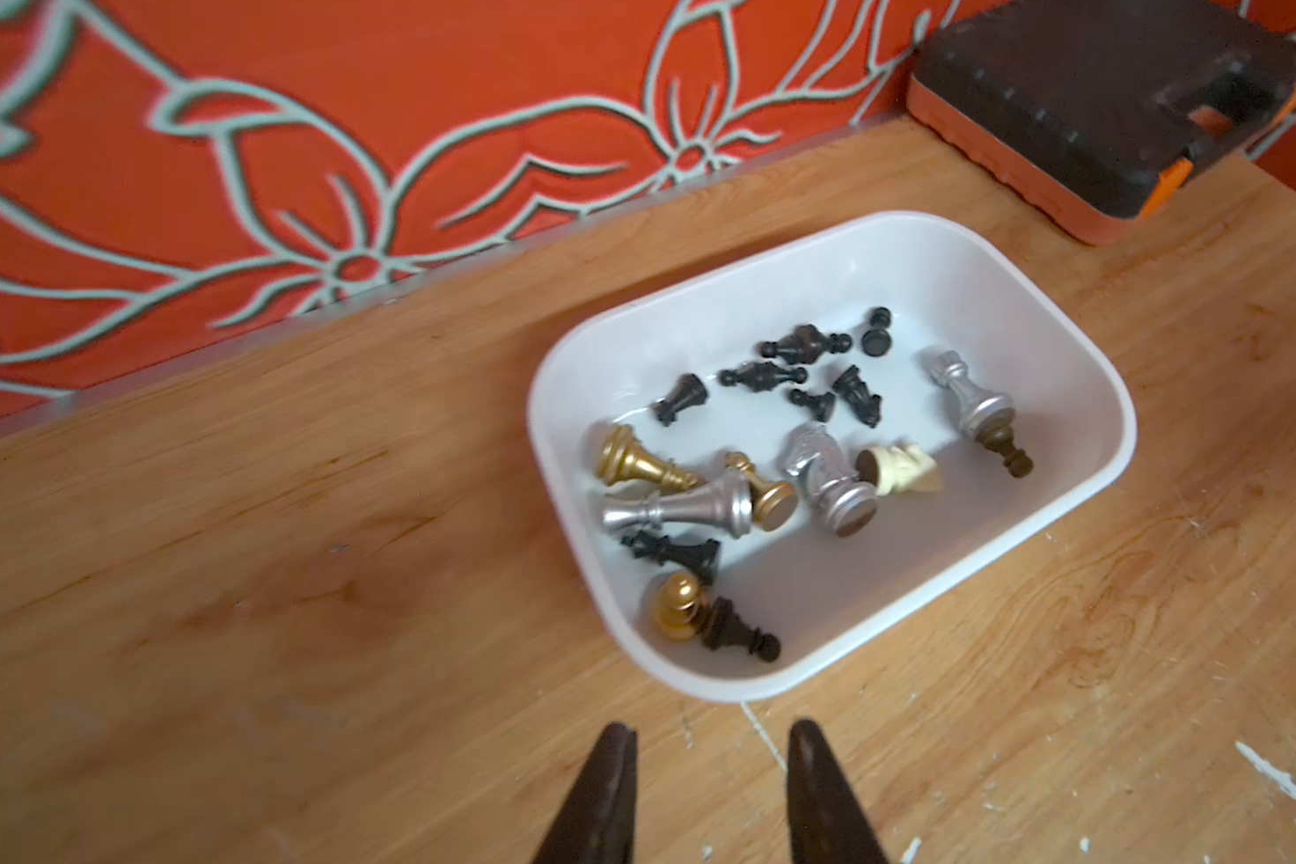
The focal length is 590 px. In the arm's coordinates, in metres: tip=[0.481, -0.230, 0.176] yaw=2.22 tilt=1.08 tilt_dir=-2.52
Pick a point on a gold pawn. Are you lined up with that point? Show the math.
Gold pawn: pixel (624, 459)
Going straight down, the gripper lands at: (687, 810)
Offset right in the image ~ -0.032 m
Offset up in the image ~ 0.128 m
Image right, in the arm's axes = (cos(yaw), sin(yaw)) = (cos(2.22), sin(2.22)) = (-0.605, 0.797)
Image up, in the arm's axes = (-sin(yaw), cos(yaw)) = (-0.797, -0.605)
Move = offset right * image right + offset up * image up = -0.032 * (-0.605, 0.797) + 0.128 * (-0.797, -0.605) = (-0.083, -0.103) m
Target = tip + move = (0.481, -0.230) + (-0.083, -0.103) = (0.398, -0.333) m
Distance to move = sqrt((-0.083)**2 + (-0.103)**2) = 0.132 m
Lined up (within 0.02 m)? 0.132 >= 0.02, so no
